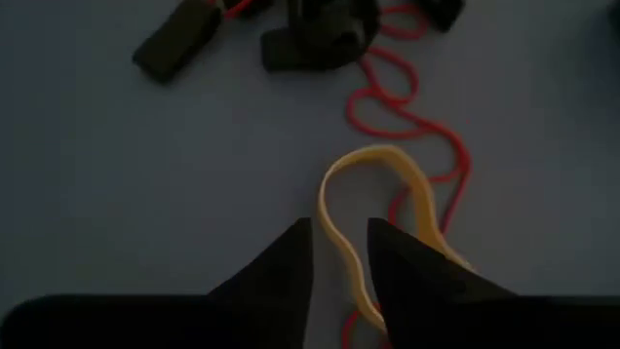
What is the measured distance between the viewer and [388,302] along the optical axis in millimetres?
84

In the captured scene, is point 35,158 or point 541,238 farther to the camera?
point 541,238

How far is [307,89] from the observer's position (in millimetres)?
199

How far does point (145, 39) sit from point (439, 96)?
192 mm

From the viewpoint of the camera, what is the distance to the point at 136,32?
193mm

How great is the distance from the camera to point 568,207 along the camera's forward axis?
0.663 ft

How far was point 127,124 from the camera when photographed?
0.567ft

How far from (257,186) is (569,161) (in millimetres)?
213

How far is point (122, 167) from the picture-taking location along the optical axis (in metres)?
0.164

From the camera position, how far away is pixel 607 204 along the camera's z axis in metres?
0.208

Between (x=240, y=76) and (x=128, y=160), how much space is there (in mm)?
80

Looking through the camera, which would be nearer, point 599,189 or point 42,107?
point 42,107

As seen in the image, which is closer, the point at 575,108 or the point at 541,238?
the point at 541,238

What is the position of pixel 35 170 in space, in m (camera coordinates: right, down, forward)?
(-0.136, -0.002, 0.157)

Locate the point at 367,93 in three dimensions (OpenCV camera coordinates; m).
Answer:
(0.037, -0.053, 0.205)

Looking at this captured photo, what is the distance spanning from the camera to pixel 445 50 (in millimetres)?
231

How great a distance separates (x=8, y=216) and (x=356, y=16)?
0.211 metres

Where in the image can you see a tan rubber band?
(383, 184)
